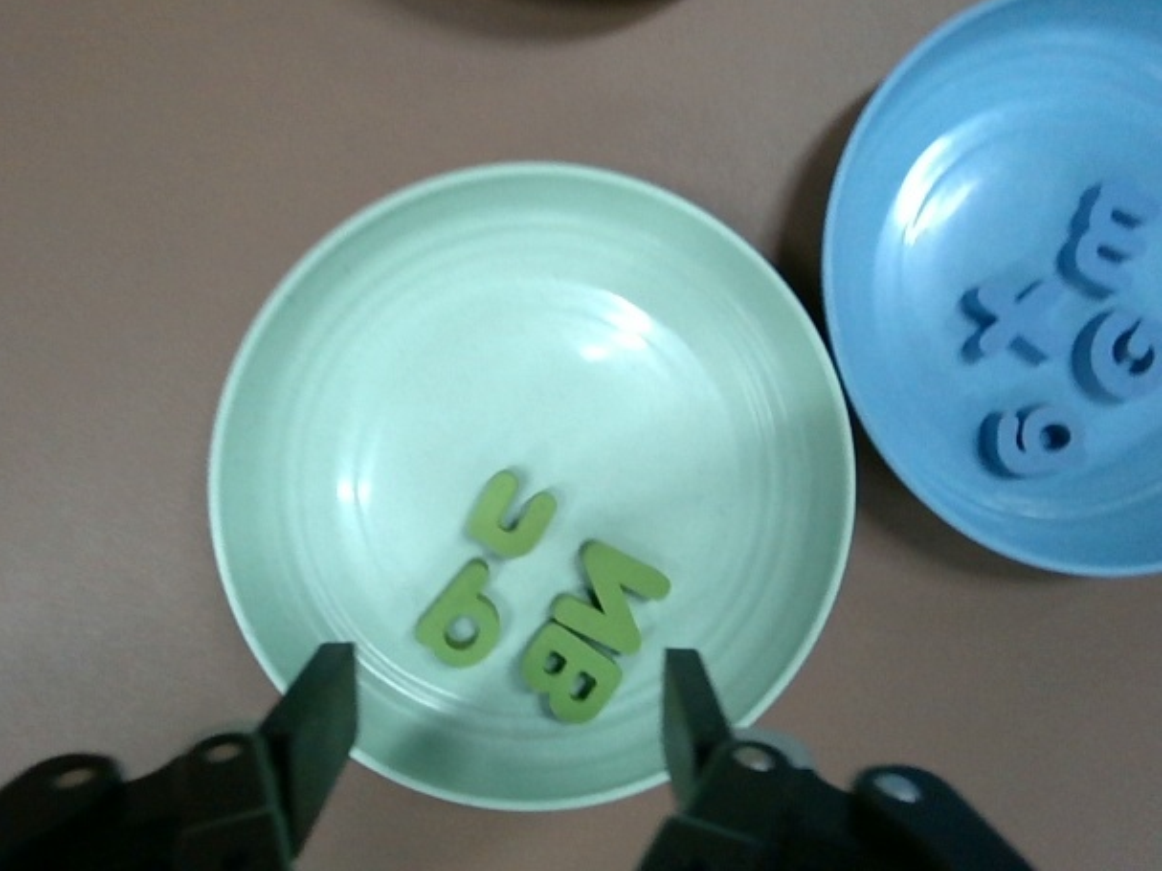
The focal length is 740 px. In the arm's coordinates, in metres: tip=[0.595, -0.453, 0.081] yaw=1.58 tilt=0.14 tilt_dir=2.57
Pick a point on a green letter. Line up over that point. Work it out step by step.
Green letter: pixel (458, 626)
Where the gripper would land: (505, 618)
Error right in the picture ≈ -0.015 m
Error up in the picture ≈ -0.002 m
Picture right, in the arm's axes = (cos(yaw), sin(yaw)) = (cos(1.58), sin(1.58)) = (-0.009, 1.000)
Picture up, in the arm's axes = (-sin(yaw), cos(yaw)) = (-1.000, -0.009)
Move = error right × picture right + error up × picture up = -0.015 × (-0.009, 1.000) + (-0.002) × (-1.000, -0.009) = (0.002, -0.015) m
New position = tip + move = (0.595, -0.453) + (0.002, -0.015) = (0.597, -0.468) m
Distance to move = √(0.002² + (-0.015)²) = 0.015 m
Lined up before the move (within 0.02 m)? 0.015 < 0.02, so yes
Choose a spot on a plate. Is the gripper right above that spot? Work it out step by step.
Plate: pixel (531, 397)
Where the gripper would land: (505, 618)
Error right in the picture ≈ 0.010 m
Error up in the picture ≈ 0.072 m
Picture right, in the arm's axes = (cos(yaw), sin(yaw)) = (cos(1.58), sin(1.58)) = (-0.009, 1.000)
Picture up, in the arm's axes = (-sin(yaw), cos(yaw)) = (-1.000, -0.009)
Move = error right × picture right + error up × picture up = 0.010 × (-0.009, 1.000) + 0.072 × (-1.000, -0.009) = (-0.072, 0.009) m
New position = tip + move = (0.595, -0.453) + (-0.072, 0.009) = (0.523, -0.444) m
Distance to move = √((-0.072)² + 0.009²) = 0.073 m
Lined up (within 0.02 m)? 0.073 ≥ 0.02, so no
